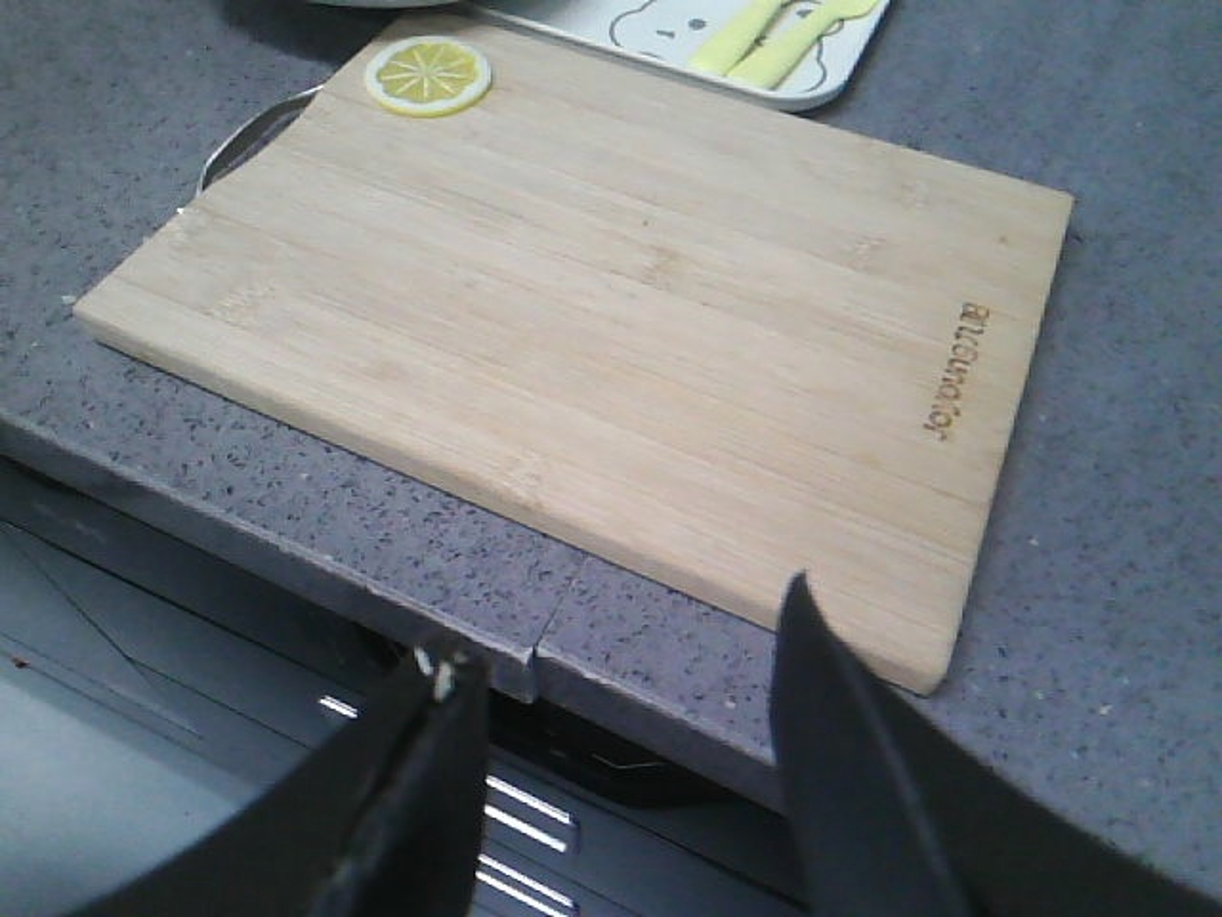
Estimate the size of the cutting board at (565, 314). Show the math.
True span ≈ 32.1 cm
Endpoints: (191, 203), (1005, 446)
Span in pixels = √((1005 − 191)² + (446 − 203)²) = 849 px
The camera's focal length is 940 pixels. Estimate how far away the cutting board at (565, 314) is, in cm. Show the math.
Depth = focal length × true span / span in pixels = 940 × 32.1 / 849 = 35.5 cm
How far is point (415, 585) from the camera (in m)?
0.30
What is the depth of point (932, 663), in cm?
27.7
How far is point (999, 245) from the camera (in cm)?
38.0
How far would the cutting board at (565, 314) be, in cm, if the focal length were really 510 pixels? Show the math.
Depth = focal length × true span / span in pixels = 510 × 32.1 / 849 = 19.3 cm
